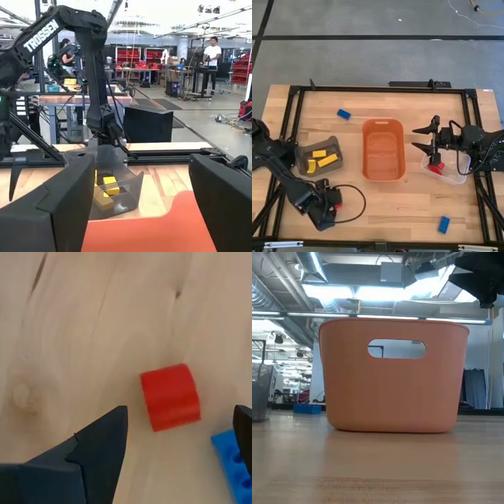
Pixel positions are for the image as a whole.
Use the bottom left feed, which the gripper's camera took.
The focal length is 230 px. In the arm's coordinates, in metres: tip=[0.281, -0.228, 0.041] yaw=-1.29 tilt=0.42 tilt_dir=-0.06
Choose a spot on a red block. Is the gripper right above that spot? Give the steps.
Red block: at (171, 396)
Where the gripper would land: (164, 410)
Gap right in the picture ~ 0.004 m
Gap up in the picture ~ 0.008 m
Picture right, in the arm's axes = (cos(yaw), sin(yaw)) = (cos(-1.29), sin(-1.29)) = (0.277, -0.961)
Picture up, in the arm's axes = (-sin(yaw), cos(yaw)) = (0.961, 0.277)
Move = gap right * picture right + gap up * picture up = 0.004 * (0.277, -0.961) + 0.008 * (0.961, 0.277) = (0.009, -0.002) m
New position = tip + move = (0.281, -0.228) + (0.009, -0.002) = (0.290, -0.230) m
Length of the move = sqrt(0.009**2 + (-0.002)**2) = 0.009 m
Lined up (within 0.02 m)? 0.009 < 0.02, so yes
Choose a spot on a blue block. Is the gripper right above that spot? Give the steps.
Blue block: at (234, 467)
Where the gripper would land: (164, 410)
Gap right in the picture ~ 0.048 m
Gap up in the picture ~ -0.039 m
Picture right, in the arm's axes = (cos(yaw), sin(yaw)) = (cos(-1.29), sin(-1.29)) = (0.277, -0.961)
Picture up, in the arm's axes = (-sin(yaw), cos(yaw)) = (0.961, 0.277)
Move = gap right * picture right + gap up * picture up = 0.048 * (0.277, -0.961) + (-0.039) * (0.961, 0.277) = (-0.024, -0.057) m
New position = tip + move = (0.281, -0.228) + (-0.024, -0.057) = (0.257, -0.285) m
Length of the move = sqrt((-0.024)**2 + (-0.057)**2) = 0.062 m
Lined up (within 0.02 m)? 0.062 >= 0.02, so no
